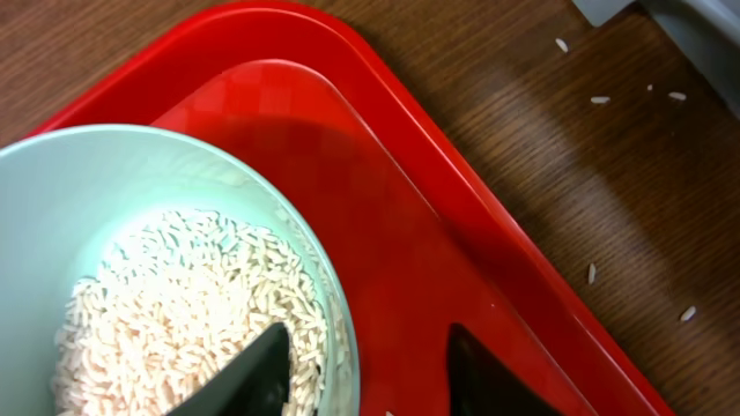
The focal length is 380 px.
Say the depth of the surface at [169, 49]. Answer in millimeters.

121 millimeters.

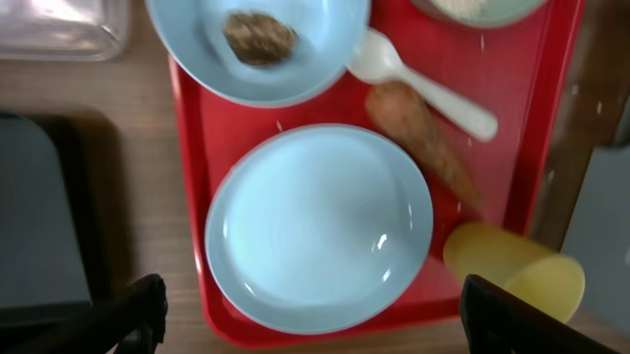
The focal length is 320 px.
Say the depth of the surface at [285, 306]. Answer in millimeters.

282 millimeters.

